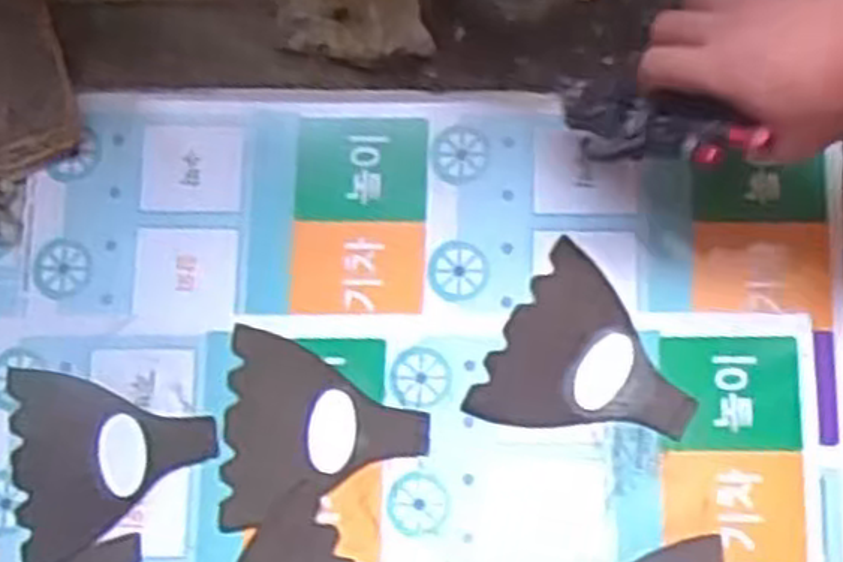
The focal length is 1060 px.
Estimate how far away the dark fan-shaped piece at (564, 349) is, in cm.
63.0
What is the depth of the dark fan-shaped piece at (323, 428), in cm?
63.1
